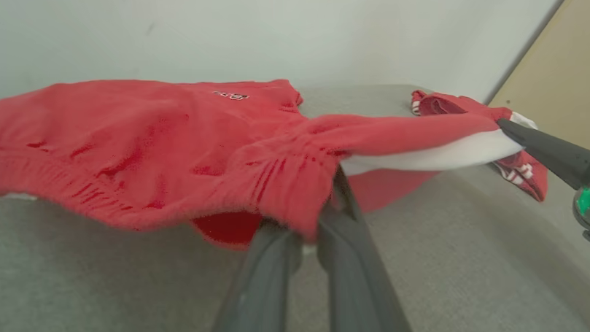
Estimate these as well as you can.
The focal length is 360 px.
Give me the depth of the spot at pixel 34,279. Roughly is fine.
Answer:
17 cm
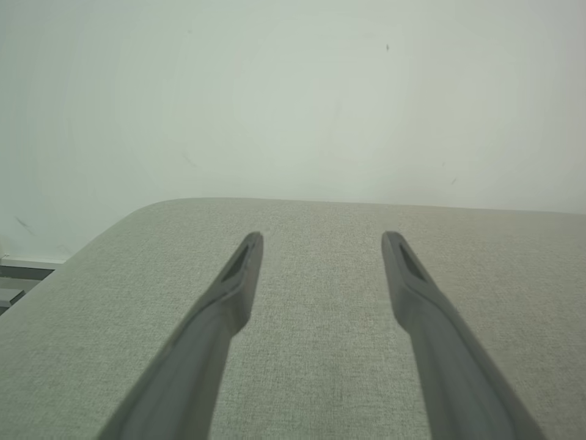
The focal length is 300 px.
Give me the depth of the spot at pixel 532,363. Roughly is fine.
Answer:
21 cm
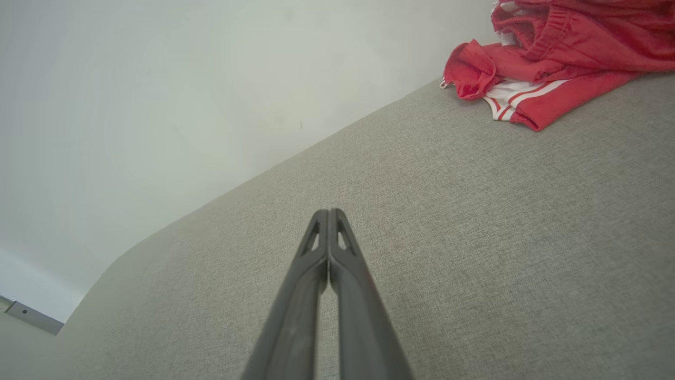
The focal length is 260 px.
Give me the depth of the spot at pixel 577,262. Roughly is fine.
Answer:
14 cm
